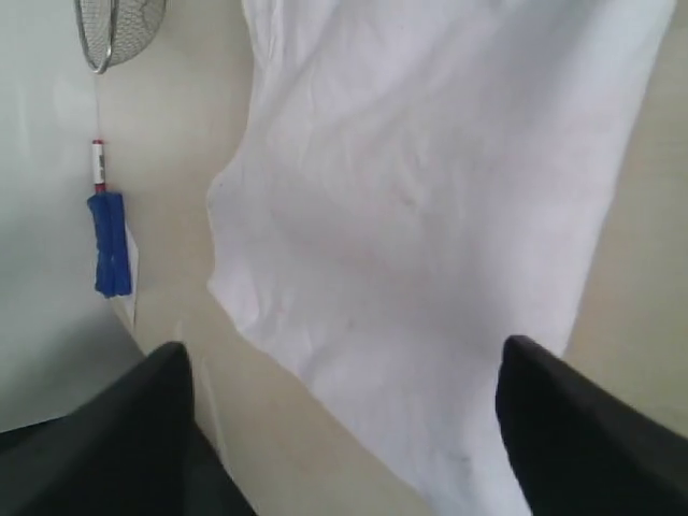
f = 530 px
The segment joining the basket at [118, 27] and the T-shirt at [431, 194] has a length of 37 centimetres.
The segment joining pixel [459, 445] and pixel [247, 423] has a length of 26 centimetres.
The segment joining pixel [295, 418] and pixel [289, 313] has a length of 8 centimetres.
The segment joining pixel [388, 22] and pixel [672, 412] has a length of 20 centimetres.
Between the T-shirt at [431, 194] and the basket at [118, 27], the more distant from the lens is the basket.
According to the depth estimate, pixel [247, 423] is 45 centimetres from the camera.
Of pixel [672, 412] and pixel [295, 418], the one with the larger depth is pixel [295, 418].
